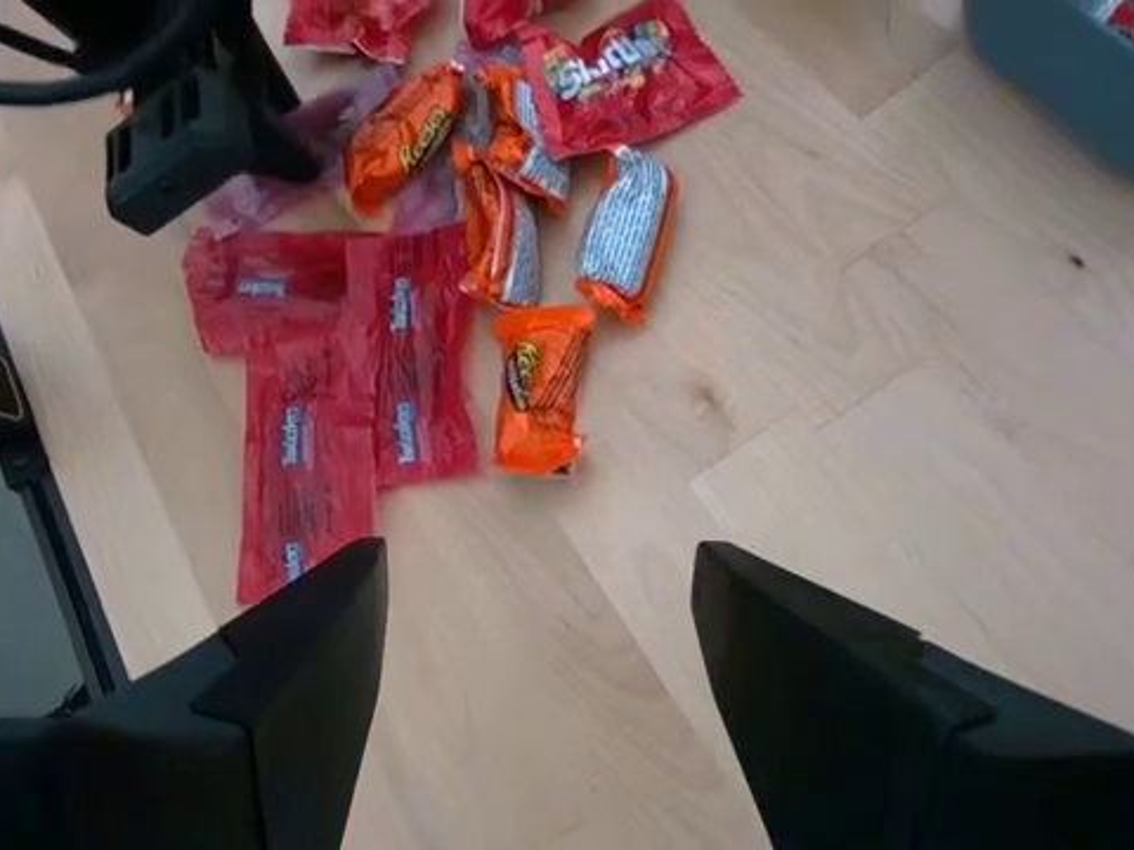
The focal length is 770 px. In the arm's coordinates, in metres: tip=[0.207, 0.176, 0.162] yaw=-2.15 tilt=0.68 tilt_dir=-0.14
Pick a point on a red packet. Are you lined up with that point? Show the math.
Red packet: pixel (627, 83)
Going straight down, the gripper lands at: (659, 594)
Offset right in the image ~ -0.001 m
Offset up in the image ~ 0.205 m
Image right, in the arm's axes = (cos(yaw), sin(yaw)) = (cos(-2.15), sin(-2.15)) = (-0.547, -0.837)
Image up, in the arm's axes = (-sin(yaw), cos(yaw)) = (0.837, -0.547)
Move = offset right * image right + offset up * image up = -0.001 * (-0.547, -0.837) + 0.205 * (0.837, -0.547) = (0.172, -0.111) m
Target = tip + move = (0.207, 0.176) + (0.172, -0.111) = (0.379, 0.065) m
Distance to move = sqrt(0.172**2 + (-0.111)**2) = 0.205 m
Lined up (within 0.02 m)? 0.205 >= 0.02, so no
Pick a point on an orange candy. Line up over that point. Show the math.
Orange candy: pixel (402, 133)
Going straight down, the gripper lands at: (659, 594)
Offset right in the image ~ -0.095 m
Offset up in the image ~ 0.193 m
Image right, in the arm's axes = (cos(yaw), sin(yaw)) = (cos(-2.15), sin(-2.15)) = (-0.547, -0.837)
Image up, in the arm's axes = (-sin(yaw), cos(yaw)) = (0.837, -0.547)
Move = offset right * image right + offset up * image up = -0.095 * (-0.547, -0.837) + 0.193 * (0.837, -0.547) = (0.214, -0.026) m
Target = tip + move = (0.207, 0.176) + (0.214, -0.026) = (0.421, 0.150) m
Distance to move = sqrt(0.214**2 + (-0.026)**2) = 0.216 m
Lined up already (within 0.02 m)? 0.216 >= 0.02, so no
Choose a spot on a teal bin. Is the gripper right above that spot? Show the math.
Teal bin: pixel (1132, 95)
Going straight down, the gripper lands at: (659, 594)
Offset right in the image ~ 0.152 m
Offset up in the image ~ 0.147 m
Image right, in the arm's axes = (cos(yaw), sin(yaw)) = (cos(-2.15), sin(-2.15)) = (-0.547, -0.837)
Image up, in the arm's axes = (-sin(yaw), cos(yaw)) = (0.837, -0.547)
Move = offset right * image right + offset up * image up = 0.152 * (-0.547, -0.837) + 0.147 * (0.837, -0.547) = (0.040, -0.208) m
Target = tip + move = (0.207, 0.176) + (0.040, -0.208) = (0.247, -0.032) m
Distance to move = sqrt(0.040**2 + (-0.208)**2) = 0.212 m
Lined up (within 0.02 m)? 0.212 >= 0.02, so no
